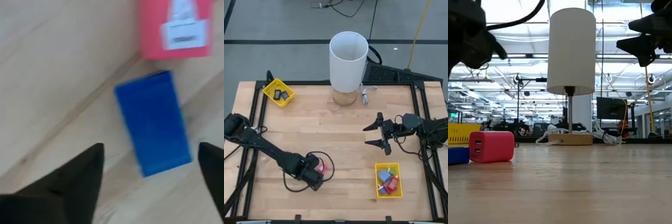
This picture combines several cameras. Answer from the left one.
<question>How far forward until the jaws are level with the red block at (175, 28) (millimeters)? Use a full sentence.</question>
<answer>In the gripper's forward direction, the gap from the tips to the red block at (175, 28) measures 6 millimeters.</answer>
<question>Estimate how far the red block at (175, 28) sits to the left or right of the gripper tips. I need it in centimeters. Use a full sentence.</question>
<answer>The side offset from the fingertips to the red block at (175, 28) works out to 1.1 centimeters right.</answer>
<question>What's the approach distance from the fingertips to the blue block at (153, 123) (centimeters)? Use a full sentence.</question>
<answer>The approach-axis offset between the TCP and the blue block at (153, 123) is 1.7 centimeters.</answer>
